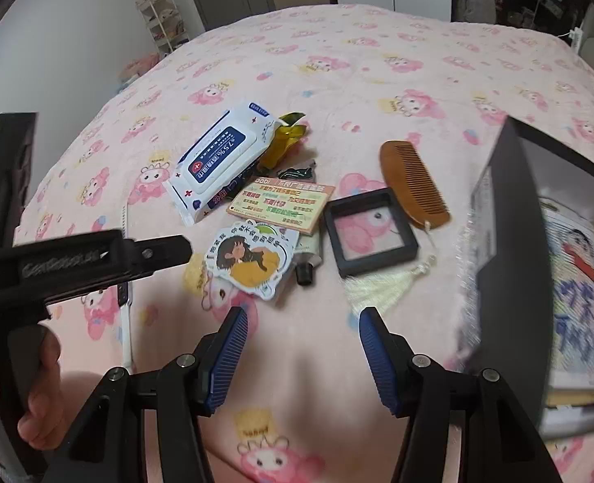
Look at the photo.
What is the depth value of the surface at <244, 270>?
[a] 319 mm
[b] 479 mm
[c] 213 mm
c
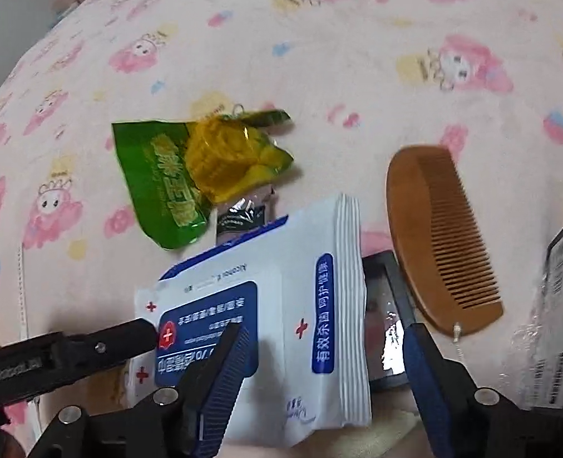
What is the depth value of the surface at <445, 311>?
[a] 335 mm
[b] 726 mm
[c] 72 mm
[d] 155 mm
d
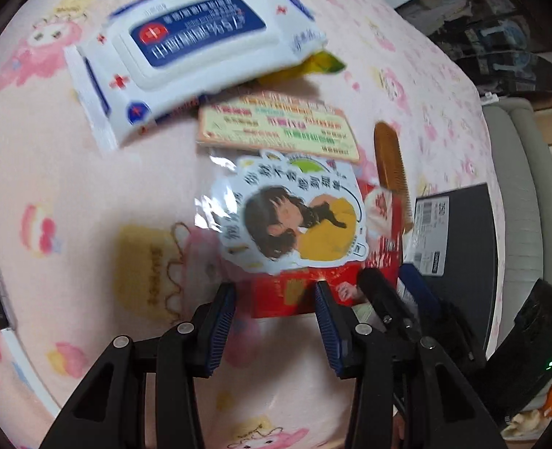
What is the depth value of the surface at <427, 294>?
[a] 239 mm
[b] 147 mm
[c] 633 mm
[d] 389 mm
b
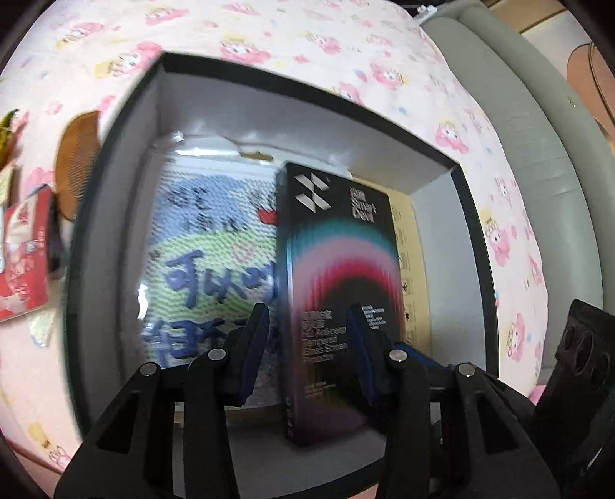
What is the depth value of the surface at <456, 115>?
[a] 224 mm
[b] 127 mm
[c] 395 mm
c
